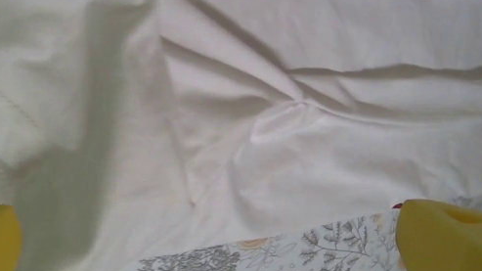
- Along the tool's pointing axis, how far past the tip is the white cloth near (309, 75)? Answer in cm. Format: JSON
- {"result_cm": 17.2}
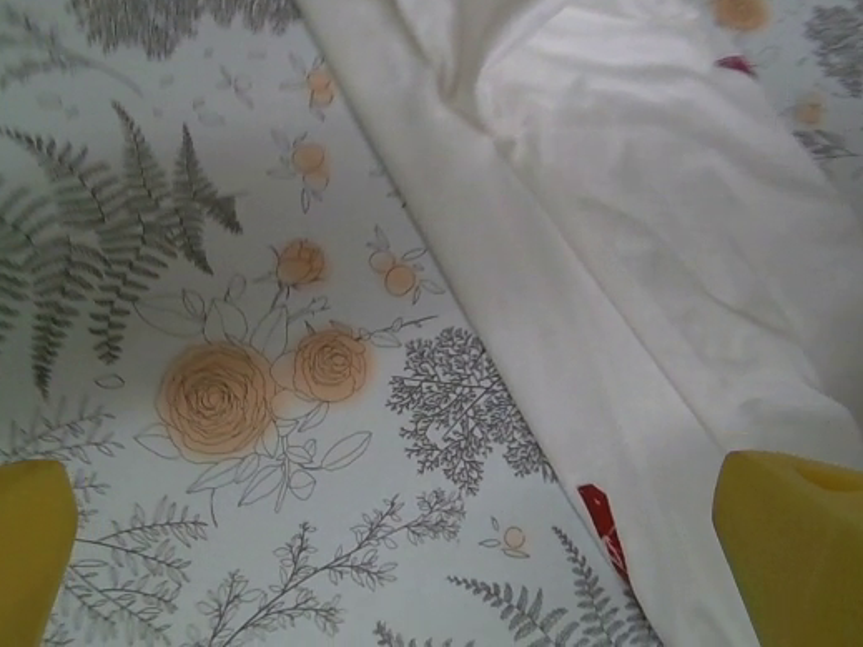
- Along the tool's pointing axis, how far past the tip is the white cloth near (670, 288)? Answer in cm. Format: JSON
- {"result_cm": 17.3}
